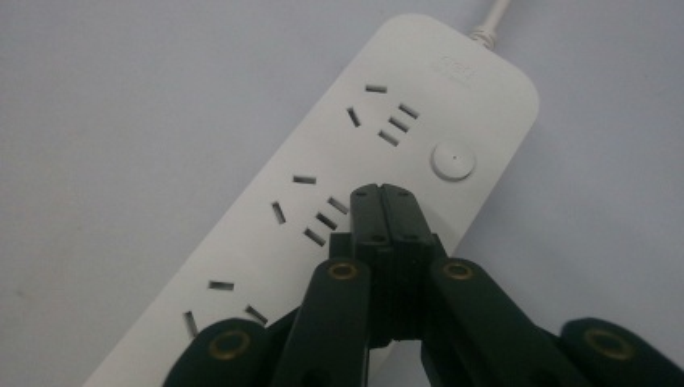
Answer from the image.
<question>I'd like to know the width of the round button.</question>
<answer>About 15 millimetres.</answer>
